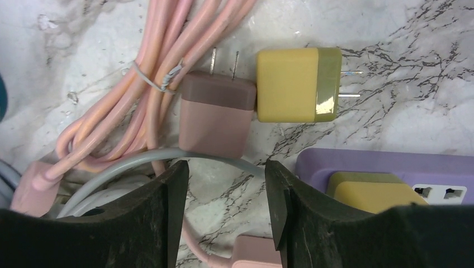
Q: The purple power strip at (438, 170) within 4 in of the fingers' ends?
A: No
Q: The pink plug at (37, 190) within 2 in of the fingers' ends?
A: No
